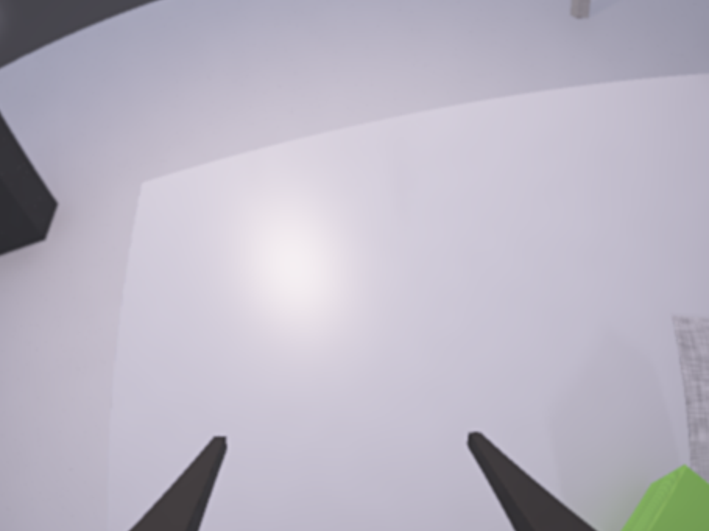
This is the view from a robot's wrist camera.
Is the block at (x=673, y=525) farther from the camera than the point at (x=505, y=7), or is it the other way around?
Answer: point at (x=505, y=7)
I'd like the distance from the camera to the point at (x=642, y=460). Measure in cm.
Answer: 17.6
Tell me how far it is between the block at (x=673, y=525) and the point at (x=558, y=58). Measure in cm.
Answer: 198.3
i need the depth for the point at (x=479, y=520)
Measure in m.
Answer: 0.173
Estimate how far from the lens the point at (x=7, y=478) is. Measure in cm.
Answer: 75.5
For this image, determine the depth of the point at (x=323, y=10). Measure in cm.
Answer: 231.9
